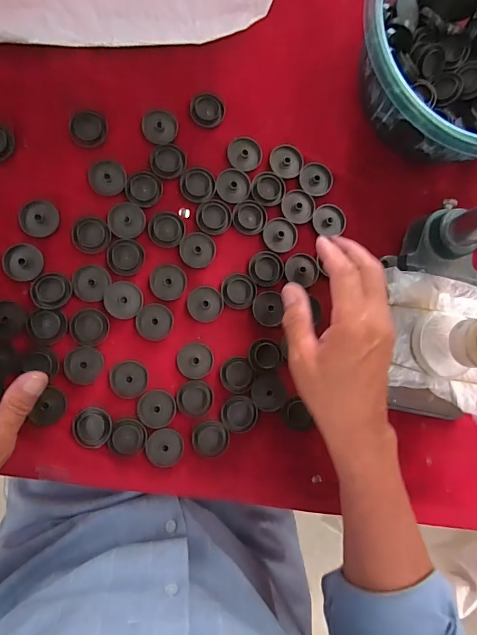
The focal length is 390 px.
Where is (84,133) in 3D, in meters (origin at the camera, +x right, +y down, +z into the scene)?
(-0.141, -0.168, 0.358)

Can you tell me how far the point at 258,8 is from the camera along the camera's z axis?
1.238 ft

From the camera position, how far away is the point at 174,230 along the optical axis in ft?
1.196

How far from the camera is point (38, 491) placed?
419 mm

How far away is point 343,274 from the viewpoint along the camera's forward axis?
11.37 inches

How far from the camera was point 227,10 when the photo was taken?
0.380 metres

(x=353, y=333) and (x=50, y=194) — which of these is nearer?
(x=353, y=333)

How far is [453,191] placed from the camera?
408mm

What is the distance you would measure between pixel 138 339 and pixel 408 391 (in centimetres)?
25.1

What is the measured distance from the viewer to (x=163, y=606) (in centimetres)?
29.8

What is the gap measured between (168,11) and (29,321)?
0.319m

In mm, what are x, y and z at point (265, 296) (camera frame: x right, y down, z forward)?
(25, -20, 370)

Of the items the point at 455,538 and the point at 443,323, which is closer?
the point at 443,323

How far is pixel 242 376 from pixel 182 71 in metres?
0.297

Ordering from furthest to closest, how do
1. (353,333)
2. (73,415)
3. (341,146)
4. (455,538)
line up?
(455,538), (341,146), (73,415), (353,333)

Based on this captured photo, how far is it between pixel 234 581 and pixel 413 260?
0.335m

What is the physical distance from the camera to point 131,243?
0.359 meters

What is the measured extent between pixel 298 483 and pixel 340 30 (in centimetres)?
46.0

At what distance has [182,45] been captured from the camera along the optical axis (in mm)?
378

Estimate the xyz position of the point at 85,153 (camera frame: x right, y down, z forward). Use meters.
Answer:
(-0.140, -0.151, 0.359)

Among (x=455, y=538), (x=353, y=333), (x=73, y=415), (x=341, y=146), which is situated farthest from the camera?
(x=455, y=538)

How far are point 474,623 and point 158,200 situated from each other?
148.9 centimetres

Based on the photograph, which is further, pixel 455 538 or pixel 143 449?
pixel 455 538
